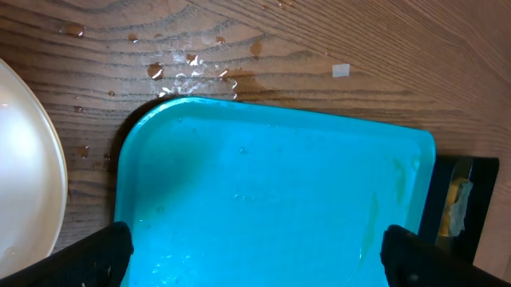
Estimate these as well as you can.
Alignment to the white plate located at x=33, y=163, two components please: lateral and vertical. -> 4.8 in left, then 0.0 in up
Moving forward 1 in along where it's aimed, does the hand stay short of the white plate located at x=33, y=163? (Y/N) -> Y
